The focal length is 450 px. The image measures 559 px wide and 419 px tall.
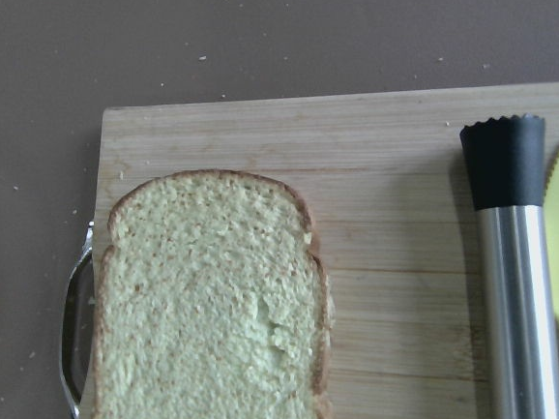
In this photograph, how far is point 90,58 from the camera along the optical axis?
28.1cm

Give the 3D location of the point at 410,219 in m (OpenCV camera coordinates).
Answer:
(0.062, 0.005, 0.209)

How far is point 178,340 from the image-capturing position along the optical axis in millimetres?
206

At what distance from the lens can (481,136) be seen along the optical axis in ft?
0.596

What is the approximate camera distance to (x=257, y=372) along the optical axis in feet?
0.652

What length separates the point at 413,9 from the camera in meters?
0.234

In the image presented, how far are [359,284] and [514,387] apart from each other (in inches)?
2.93

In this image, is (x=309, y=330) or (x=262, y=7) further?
(x=262, y=7)

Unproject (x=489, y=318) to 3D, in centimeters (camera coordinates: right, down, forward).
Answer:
(8.6, 4.5, 18.1)

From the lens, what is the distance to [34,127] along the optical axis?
285mm

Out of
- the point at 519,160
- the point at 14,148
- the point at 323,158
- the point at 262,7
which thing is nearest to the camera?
the point at 519,160

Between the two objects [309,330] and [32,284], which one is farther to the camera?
[32,284]

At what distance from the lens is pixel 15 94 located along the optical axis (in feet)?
0.959

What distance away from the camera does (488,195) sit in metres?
0.181

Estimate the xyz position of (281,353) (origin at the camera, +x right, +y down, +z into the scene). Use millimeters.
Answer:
(1, 64, 199)

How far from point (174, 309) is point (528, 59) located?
0.685 feet

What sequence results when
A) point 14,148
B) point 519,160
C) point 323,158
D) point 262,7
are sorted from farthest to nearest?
point 14,148, point 262,7, point 323,158, point 519,160

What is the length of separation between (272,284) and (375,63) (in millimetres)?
128

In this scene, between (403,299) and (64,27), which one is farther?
(64,27)

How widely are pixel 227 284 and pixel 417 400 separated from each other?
0.099m

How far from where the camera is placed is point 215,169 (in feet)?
0.701

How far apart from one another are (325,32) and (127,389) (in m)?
0.207

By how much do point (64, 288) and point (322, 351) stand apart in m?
0.159
